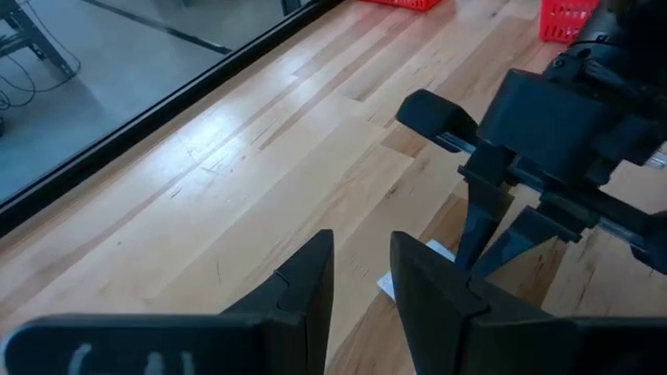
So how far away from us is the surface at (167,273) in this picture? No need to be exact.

I'd say 27 cm.

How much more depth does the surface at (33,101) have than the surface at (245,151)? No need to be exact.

196 cm more distance.

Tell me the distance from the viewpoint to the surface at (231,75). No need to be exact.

Roughly 44 cm from the viewpoint.

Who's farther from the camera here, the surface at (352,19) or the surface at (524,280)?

The more distant is the surface at (352,19).

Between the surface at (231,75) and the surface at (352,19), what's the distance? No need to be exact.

Straight line: 20 cm.

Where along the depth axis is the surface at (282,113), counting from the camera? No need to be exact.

I'd estimate 38 cm.

